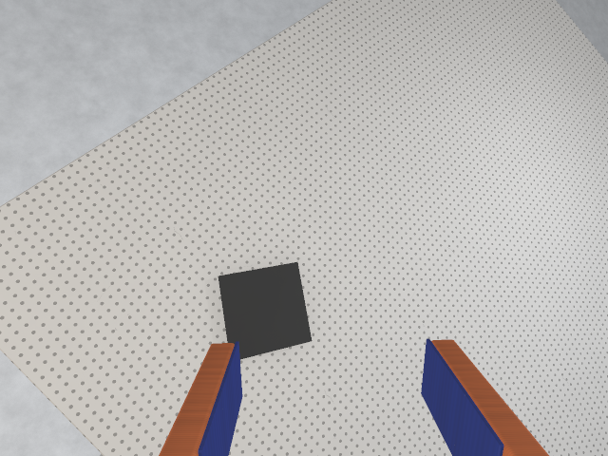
Quick sanity check: pixel (263, 187) more than 50 centimeters out from the camera? True or false?
False.
What's the distance from my viewpoint to the tile located at (264, 309)? Round it.
Depth: 35 centimeters.
What's the length of the vector from pixel (263, 187) to the tile located at (264, 309)? Round it.
roughly 15 centimeters
What's the depth to pixel (450, 126)? Round it.
Pixel (450, 126) sits about 48 centimeters away.
am i right that pixel (238, 55) is further from camera than pixel (401, 420)
True or false?
True.
I need to know which is nearer the camera, pixel (207, 166) or pixel (30, 96).
Pixel (207, 166) sits closer.
Could you tell me how far apart pixel (30, 96) and pixel (401, 420) really are? Round it.
My estimate is 140 centimeters.
Please report the distance between the lens and pixel (114, 369). Round it.
31 centimeters, roughly.
